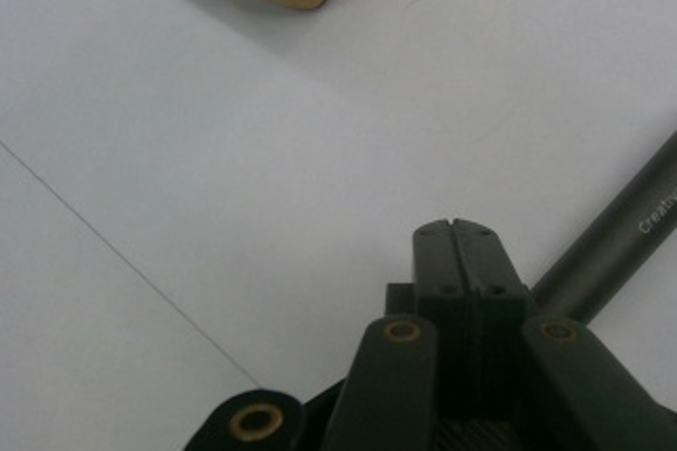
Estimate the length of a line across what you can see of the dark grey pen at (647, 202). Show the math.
Real size ~ 1.8 cm
Opposite edges: (626, 183), (674, 227)
Size in pixels = sqrt((674 - 626)**2 + (227 - 183)**2) = 65 px
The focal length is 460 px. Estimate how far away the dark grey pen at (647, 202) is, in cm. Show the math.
Depth = focal length * real size / size in pixels = 460 * 1.8 / 65 = 12.7 cm
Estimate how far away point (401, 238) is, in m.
0.157
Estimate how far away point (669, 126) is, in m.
0.153
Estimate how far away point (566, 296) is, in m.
0.132
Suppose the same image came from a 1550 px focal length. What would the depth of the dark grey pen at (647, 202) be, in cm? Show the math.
Depth = focal length * real size / size in pixels = 1550 * 1.8 / 65 = 42.9 cm
